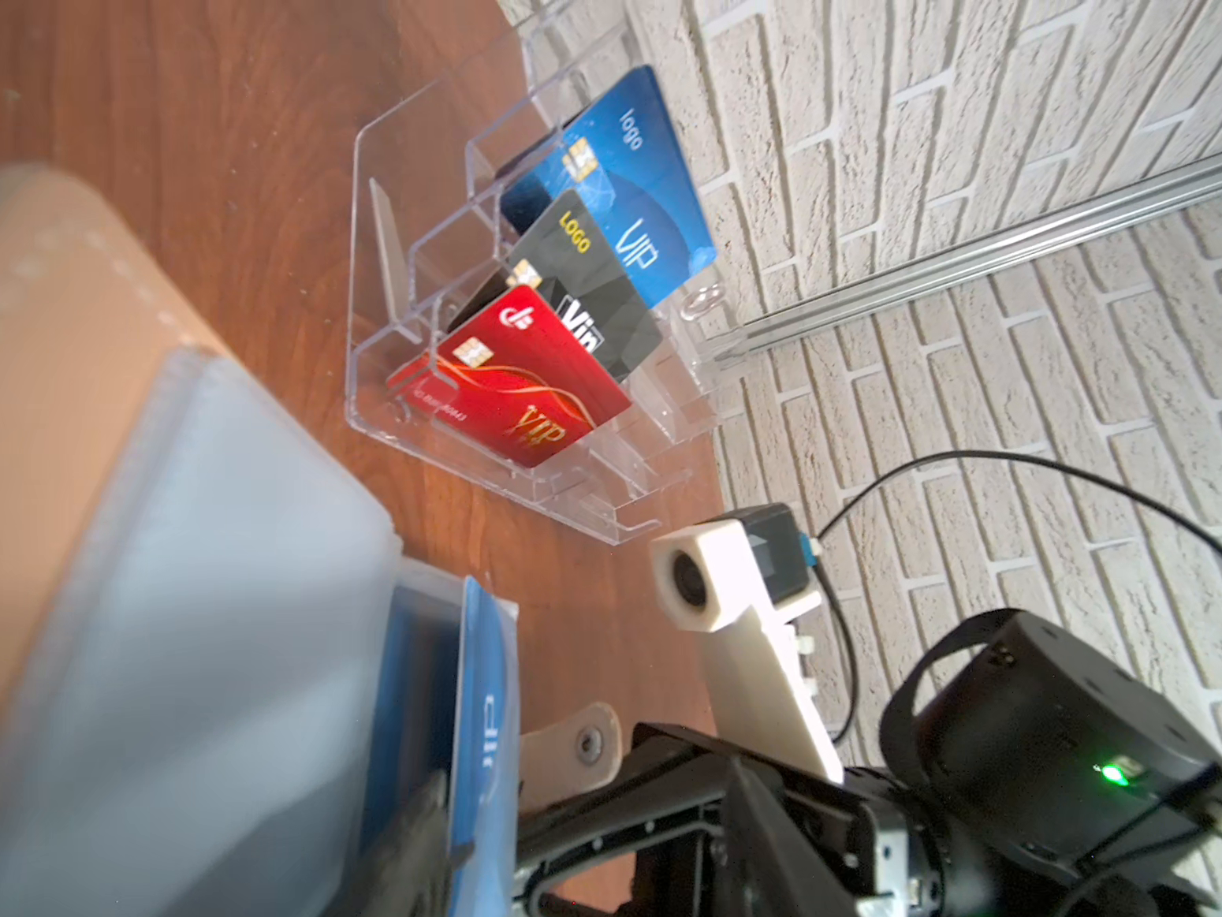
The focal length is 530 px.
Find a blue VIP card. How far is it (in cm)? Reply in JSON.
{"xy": [616, 159], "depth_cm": 17.8}
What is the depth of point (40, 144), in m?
0.094
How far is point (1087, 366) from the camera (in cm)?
65.0
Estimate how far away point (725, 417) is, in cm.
82.3
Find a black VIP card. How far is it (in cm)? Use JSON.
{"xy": [564, 261], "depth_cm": 17.8}
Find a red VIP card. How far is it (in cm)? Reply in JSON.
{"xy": [527, 392], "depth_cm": 19.3}
